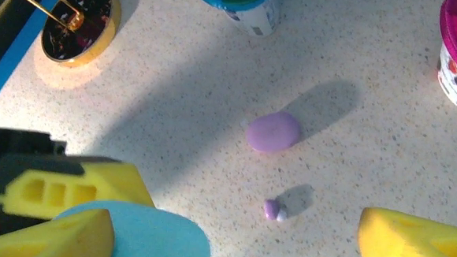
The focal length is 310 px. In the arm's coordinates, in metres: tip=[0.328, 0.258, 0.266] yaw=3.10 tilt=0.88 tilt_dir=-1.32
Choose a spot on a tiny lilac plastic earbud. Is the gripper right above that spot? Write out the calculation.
Tiny lilac plastic earbud: pixel (272, 210)
Spot straight below the gripper: (314, 226)
Offset right in the picture ~ -0.040 m
Offset up in the picture ~ 0.016 m
Picture right, in the arm's axes = (cos(yaw), sin(yaw)) = (cos(3.10), sin(3.10)) = (-0.999, 0.042)
Picture up, in the arm's axes = (-sin(yaw), cos(yaw)) = (-0.042, -0.999)
Move = offset right * picture right + offset up * picture up = -0.040 * (-0.999, 0.042) + 0.016 * (-0.042, -0.999) = (0.039, -0.018) m
Target = tip + move = (0.328, 0.258) + (0.039, -0.018) = (0.367, 0.240) m
Length of the move = sqrt(0.039**2 + (-0.018)**2) = 0.043 m
Lined up (within 0.02 m)? 0.043 >= 0.02, so no
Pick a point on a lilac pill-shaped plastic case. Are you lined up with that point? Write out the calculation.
Lilac pill-shaped plastic case: pixel (273, 131)
Spot straight below the gripper: (314, 226)
Offset right in the picture ~ -0.032 m
Offset up in the picture ~ 0.098 m
Picture right, in the arm's axes = (cos(yaw), sin(yaw)) = (cos(3.10), sin(3.10)) = (-0.999, 0.042)
Picture up, in the arm's axes = (-sin(yaw), cos(yaw)) = (-0.042, -0.999)
Move = offset right * picture right + offset up * picture up = -0.032 * (-0.999, 0.042) + 0.098 * (-0.042, -0.999) = (0.028, -0.099) m
Target = tip + move = (0.328, 0.258) + (0.028, -0.099) = (0.356, 0.159) m
Length of the move = sqrt(0.028**2 + (-0.099)**2) = 0.103 m
Lined up (within 0.02 m)? 0.103 >= 0.02, so no
